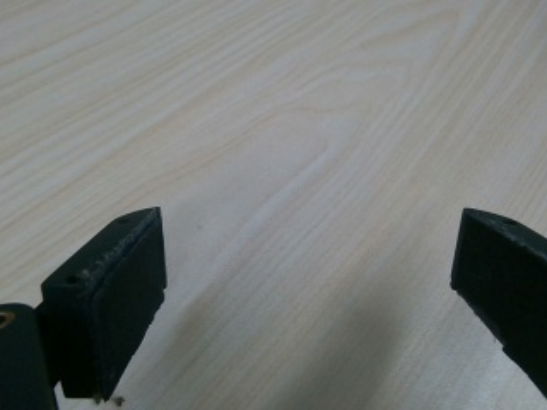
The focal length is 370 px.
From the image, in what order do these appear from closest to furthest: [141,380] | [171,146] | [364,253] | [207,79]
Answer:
[141,380], [364,253], [171,146], [207,79]

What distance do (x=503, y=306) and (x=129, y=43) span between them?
190mm

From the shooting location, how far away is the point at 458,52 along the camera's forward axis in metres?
0.189

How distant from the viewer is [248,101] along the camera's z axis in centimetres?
16.5

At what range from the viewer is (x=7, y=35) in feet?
0.608

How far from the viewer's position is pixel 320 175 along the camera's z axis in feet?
0.481

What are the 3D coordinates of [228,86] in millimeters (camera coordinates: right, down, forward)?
(-21, -54, 170)

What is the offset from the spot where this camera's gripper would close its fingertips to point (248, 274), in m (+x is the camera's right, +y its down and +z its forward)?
(-0.019, 0.016, 0.012)

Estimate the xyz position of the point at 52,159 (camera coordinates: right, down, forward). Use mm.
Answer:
(-87, -18, 147)

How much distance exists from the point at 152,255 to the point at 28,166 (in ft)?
0.295

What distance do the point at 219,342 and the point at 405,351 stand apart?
58 millimetres

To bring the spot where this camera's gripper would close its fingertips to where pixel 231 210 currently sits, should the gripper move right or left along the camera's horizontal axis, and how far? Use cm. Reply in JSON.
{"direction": "left", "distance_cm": 2.6}

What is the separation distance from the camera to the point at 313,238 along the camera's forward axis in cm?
13.3

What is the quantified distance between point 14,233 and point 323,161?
0.382ft

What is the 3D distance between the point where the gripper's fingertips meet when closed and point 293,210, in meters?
0.025

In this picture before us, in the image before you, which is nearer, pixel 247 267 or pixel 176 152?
pixel 247 267

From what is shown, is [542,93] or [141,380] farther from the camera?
[542,93]

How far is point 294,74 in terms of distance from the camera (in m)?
0.176

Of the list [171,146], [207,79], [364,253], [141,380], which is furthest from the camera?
[207,79]

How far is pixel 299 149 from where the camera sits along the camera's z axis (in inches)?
6.01

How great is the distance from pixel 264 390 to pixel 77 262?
6.7 cm

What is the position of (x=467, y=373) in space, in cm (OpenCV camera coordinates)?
(5.9, 5.1, 11.2)

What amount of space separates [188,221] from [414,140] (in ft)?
0.325

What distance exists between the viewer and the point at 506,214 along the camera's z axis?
0.140 metres

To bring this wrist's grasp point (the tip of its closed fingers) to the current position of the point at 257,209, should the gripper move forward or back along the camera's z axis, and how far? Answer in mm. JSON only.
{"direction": "forward", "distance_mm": 24}

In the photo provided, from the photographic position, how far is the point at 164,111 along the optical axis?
0.161 metres
